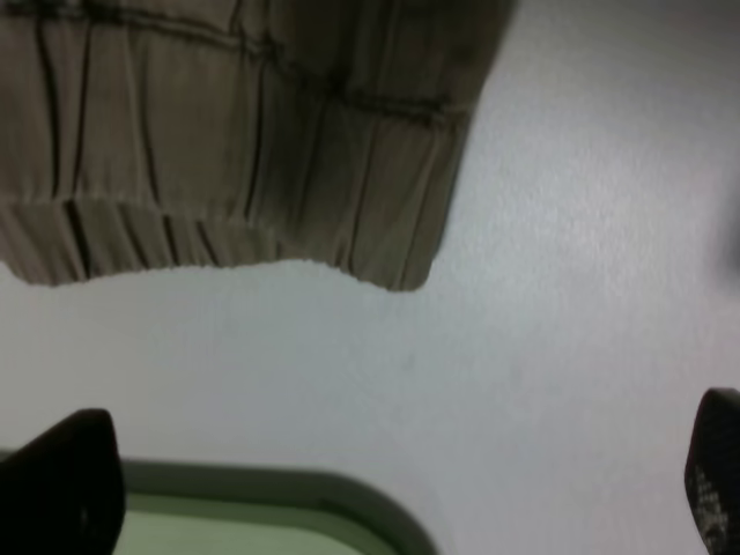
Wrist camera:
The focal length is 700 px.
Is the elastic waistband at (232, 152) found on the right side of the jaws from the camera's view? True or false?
false
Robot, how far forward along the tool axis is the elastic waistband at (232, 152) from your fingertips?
50 millimeters
